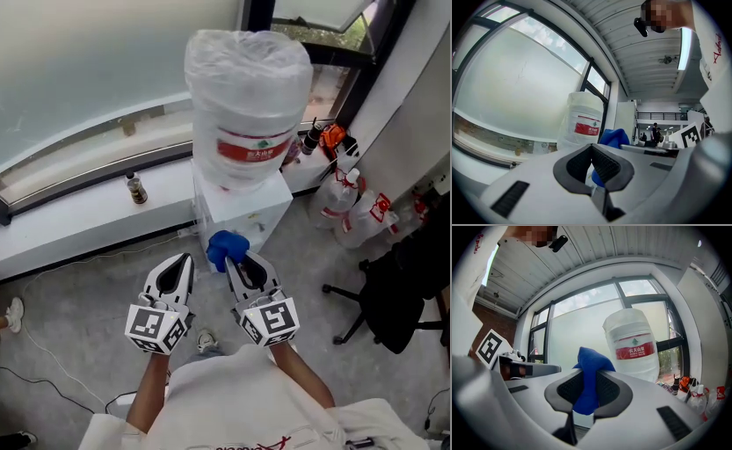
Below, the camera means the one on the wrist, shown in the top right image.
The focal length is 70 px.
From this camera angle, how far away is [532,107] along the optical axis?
0.63 meters

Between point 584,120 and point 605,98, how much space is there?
4.742 feet

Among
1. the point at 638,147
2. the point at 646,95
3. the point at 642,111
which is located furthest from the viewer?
the point at 642,111

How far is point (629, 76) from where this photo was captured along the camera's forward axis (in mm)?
1877

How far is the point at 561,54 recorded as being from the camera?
0.82 metres

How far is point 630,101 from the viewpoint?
1391 mm

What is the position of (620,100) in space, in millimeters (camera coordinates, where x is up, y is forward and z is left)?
(341, 1838, -836)

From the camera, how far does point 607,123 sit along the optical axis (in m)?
1.58

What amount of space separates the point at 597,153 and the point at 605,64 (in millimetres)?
1794

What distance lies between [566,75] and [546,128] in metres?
0.85

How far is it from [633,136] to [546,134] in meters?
1.71

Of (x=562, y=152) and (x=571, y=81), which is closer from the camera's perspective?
(x=562, y=152)

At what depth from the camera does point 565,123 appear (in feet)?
1.26

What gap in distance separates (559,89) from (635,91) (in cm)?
283.0

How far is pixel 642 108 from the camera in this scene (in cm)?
624.5

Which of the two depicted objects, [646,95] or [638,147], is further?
[646,95]

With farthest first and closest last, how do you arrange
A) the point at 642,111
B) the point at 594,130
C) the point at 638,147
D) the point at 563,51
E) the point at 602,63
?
1. the point at 642,111
2. the point at 602,63
3. the point at 563,51
4. the point at 594,130
5. the point at 638,147

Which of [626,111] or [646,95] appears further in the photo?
[646,95]

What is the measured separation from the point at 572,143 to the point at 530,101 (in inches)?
28.51

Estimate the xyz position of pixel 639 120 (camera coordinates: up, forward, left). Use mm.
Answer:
(-881, 6229, -5033)

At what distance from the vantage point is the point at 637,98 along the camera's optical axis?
7.884 feet

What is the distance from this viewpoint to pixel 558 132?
2.812 ft

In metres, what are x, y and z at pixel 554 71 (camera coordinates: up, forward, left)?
(0.580, 0.793, 0.531)
